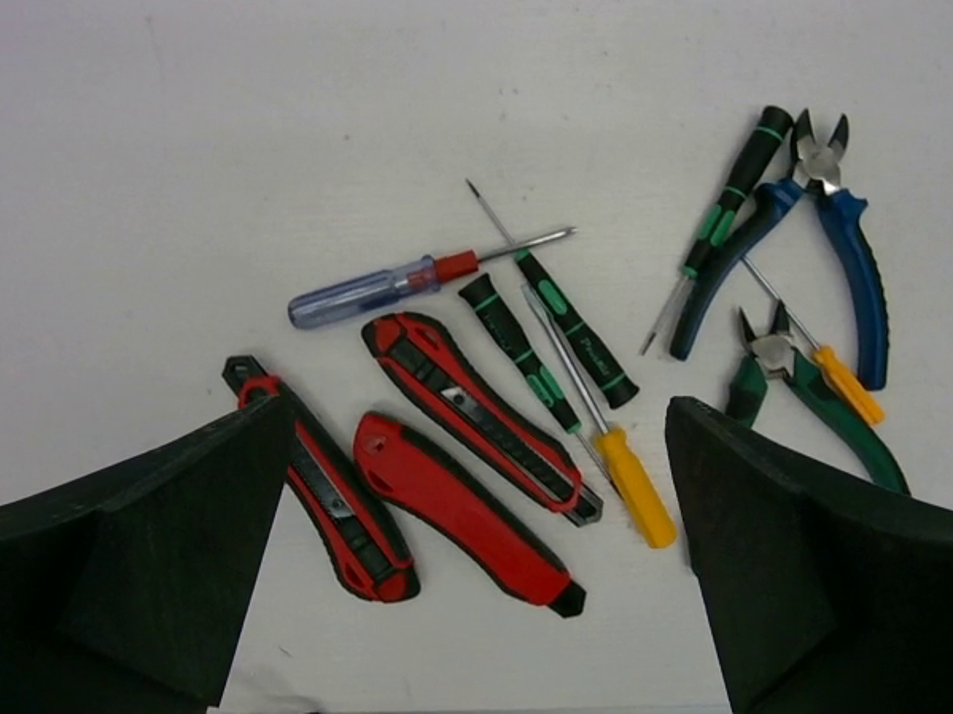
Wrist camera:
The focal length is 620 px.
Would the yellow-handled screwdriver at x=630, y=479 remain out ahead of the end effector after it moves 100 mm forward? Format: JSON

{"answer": false}

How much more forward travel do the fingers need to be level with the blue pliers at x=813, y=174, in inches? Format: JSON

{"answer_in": 7.4}

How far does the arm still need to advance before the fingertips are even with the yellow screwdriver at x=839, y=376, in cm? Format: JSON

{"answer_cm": 11.2}

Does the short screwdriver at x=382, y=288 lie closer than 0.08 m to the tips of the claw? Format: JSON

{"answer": false}

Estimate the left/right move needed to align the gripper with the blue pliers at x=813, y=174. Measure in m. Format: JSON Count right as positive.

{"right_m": 0.168}

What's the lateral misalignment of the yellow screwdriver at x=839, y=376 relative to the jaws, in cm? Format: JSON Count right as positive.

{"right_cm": 18.6}

